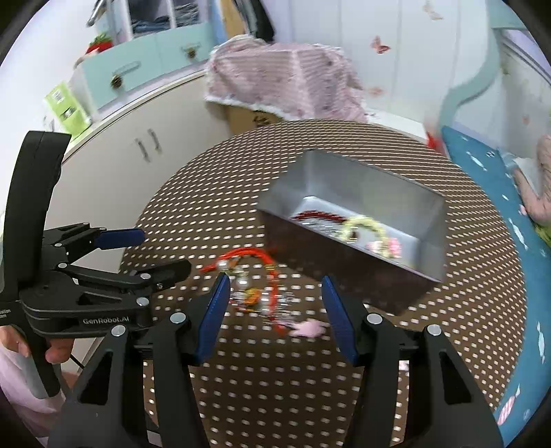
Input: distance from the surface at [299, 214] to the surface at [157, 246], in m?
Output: Approximately 0.168 m.
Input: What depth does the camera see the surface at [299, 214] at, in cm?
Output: Roughly 22.6 cm from the viewpoint.
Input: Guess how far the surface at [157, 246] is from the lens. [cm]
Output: The surface at [157, 246] sits about 22.2 cm away.
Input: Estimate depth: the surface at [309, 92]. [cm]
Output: The surface at [309, 92] sits about 75.8 cm away.
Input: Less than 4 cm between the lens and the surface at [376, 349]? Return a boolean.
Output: False
